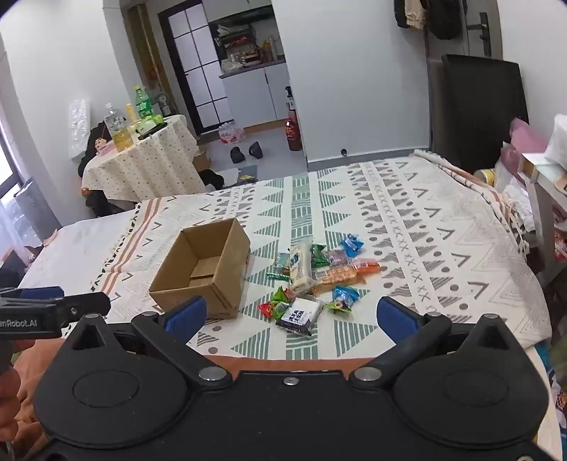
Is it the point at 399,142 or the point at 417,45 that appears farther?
the point at 399,142

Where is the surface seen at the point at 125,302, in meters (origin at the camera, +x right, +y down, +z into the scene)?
(-0.416, 0.174, 0.556)

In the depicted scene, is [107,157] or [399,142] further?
[399,142]

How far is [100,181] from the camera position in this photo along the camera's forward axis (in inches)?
35.48

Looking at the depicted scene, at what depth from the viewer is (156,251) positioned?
705 millimetres

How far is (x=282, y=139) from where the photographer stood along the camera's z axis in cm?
238.2

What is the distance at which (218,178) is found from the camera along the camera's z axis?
1867 millimetres

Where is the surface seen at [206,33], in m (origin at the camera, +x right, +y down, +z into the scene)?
(-1.012, -2.396, 2.371)

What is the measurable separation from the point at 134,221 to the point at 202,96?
2730 mm

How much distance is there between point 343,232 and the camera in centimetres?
58.9

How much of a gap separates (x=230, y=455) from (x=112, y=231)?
1089mm

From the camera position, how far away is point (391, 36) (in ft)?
3.829

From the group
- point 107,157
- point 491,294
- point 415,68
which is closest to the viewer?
point 491,294

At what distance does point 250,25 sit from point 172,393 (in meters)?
3.335

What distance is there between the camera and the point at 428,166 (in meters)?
0.686

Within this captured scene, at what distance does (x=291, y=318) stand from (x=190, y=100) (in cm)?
341.1

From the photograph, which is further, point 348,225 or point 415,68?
point 415,68

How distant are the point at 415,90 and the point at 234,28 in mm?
2220

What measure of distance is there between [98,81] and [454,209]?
85.69 inches

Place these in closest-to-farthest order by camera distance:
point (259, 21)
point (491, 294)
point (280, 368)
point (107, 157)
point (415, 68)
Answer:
point (280, 368) → point (491, 294) → point (107, 157) → point (415, 68) → point (259, 21)

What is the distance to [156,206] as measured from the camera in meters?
0.912

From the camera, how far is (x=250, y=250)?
1.928 ft

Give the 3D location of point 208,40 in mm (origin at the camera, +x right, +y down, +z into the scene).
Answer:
(-990, -2311, 2442)
